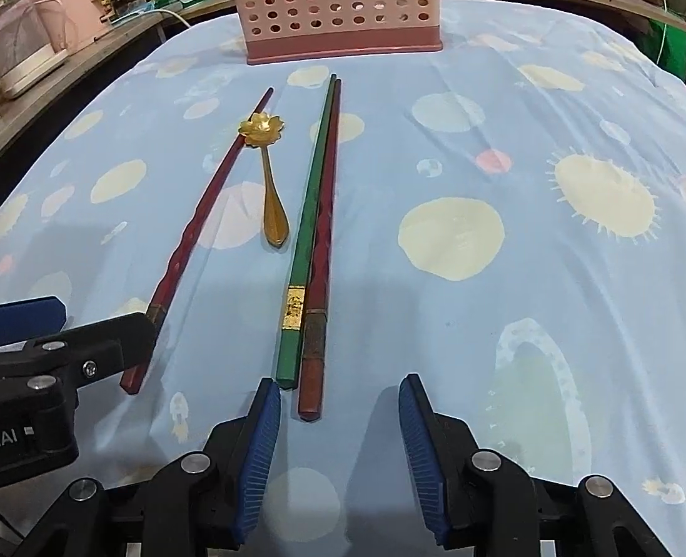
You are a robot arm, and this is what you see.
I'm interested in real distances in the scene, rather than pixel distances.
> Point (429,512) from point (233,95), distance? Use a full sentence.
The 3D distance between point (429,512) and point (233,95) comes to 31 centimetres.
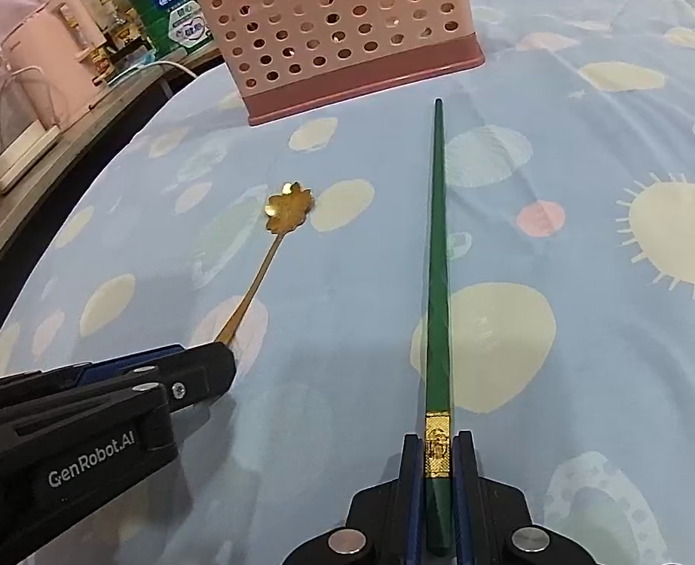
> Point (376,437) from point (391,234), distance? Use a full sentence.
The 3D distance between point (376,437) and point (391,234) comes to 9 centimetres.
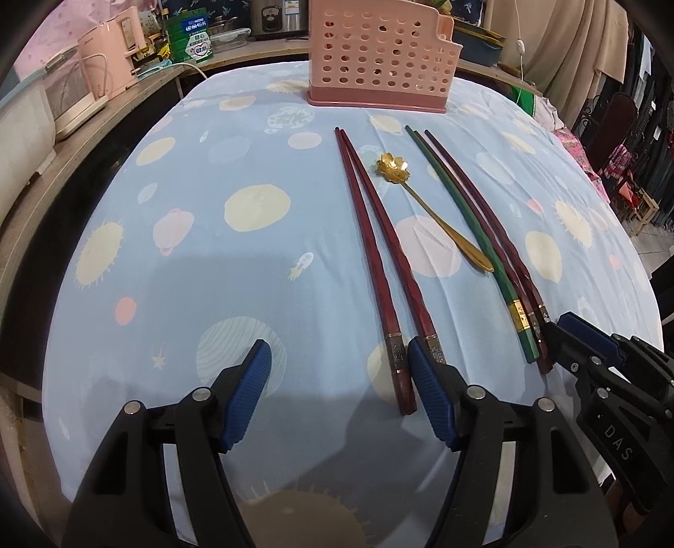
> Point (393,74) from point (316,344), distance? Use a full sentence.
The 3D distance between point (393,74) and point (316,344) comes to 30 centimetres.
